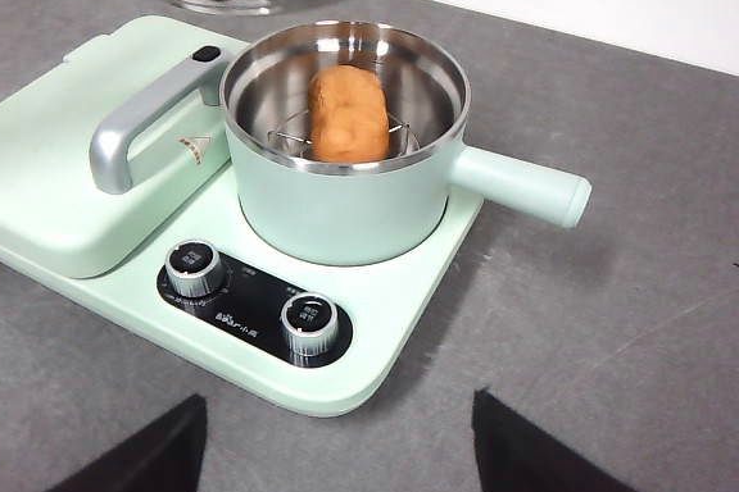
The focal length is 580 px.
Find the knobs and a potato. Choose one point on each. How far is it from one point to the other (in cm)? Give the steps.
Knobs: pixel (308, 326), depth ≈ 33.2 cm
Potato: pixel (349, 112), depth ≈ 35.5 cm
Difference across the image ≈ 13.2 cm
Depth difference = 35.5 - 33.2 = 2.3 cm
Total distance = sqrt(difference across the image^2 + depth difference^2) = sqrt(13.2^2 + 2.3^2) = 13.4 cm
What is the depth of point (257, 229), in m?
0.397
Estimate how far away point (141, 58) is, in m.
0.475
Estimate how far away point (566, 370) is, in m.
0.399
